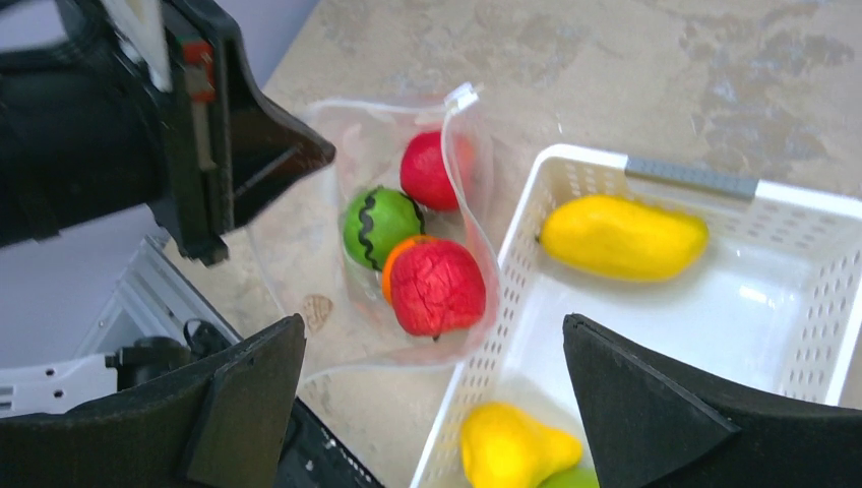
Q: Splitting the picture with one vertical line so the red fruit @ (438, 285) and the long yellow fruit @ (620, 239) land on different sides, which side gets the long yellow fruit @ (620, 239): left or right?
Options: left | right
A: right
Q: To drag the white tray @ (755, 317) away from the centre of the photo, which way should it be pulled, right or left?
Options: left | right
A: right
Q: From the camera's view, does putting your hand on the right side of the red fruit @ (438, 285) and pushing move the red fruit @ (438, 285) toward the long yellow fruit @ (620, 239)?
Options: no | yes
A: no
